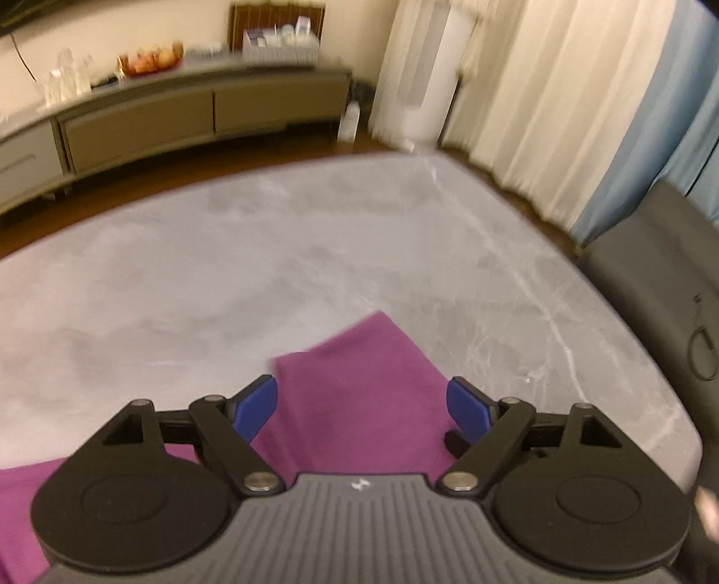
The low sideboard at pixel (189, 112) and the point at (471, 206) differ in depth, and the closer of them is the point at (471, 206).
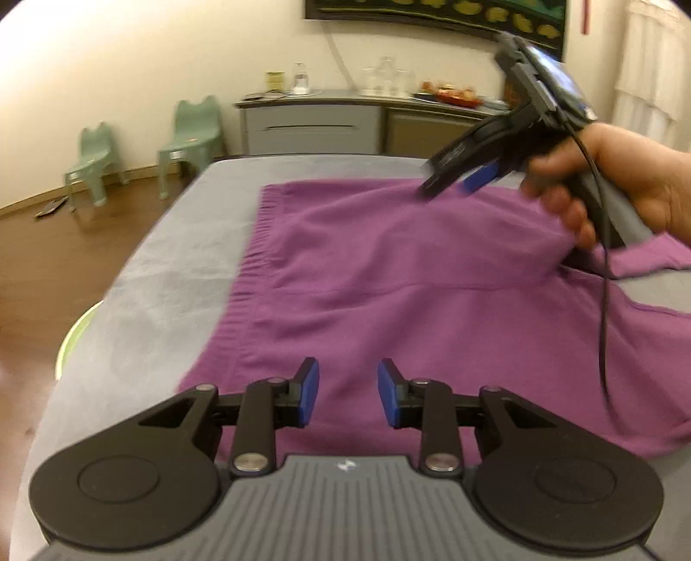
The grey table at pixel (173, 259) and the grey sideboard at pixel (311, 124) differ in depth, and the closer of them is the grey table.
